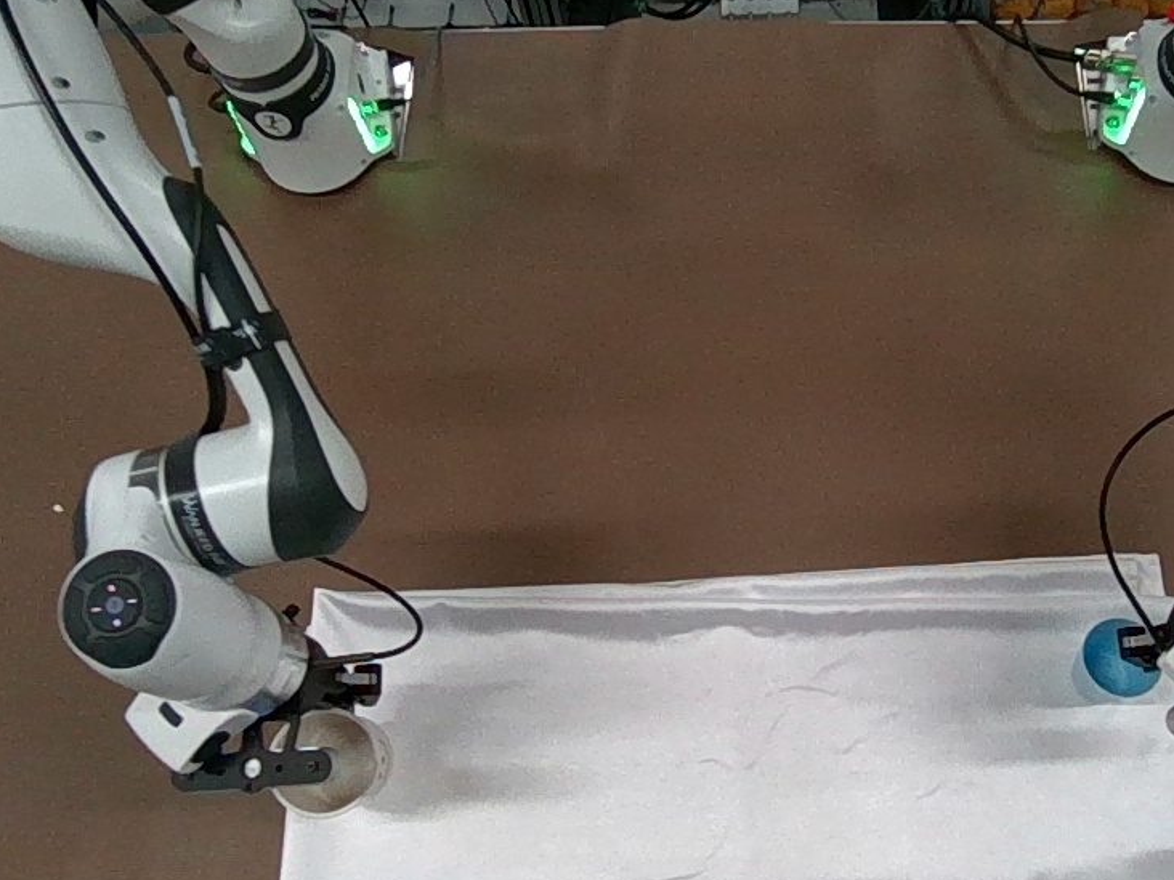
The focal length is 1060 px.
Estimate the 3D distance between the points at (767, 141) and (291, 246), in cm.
58.2
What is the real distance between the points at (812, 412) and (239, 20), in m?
0.698
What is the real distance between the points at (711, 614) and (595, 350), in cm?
34.5
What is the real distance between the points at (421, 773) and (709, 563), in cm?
35.6
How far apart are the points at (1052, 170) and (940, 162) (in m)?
0.133
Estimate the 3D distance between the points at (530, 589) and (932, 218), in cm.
63.9
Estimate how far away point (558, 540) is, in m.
1.129
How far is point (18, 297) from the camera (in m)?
1.233
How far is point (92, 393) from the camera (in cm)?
119.8
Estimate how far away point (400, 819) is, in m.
1.026
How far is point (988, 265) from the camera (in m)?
1.227
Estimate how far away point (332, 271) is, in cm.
124.1
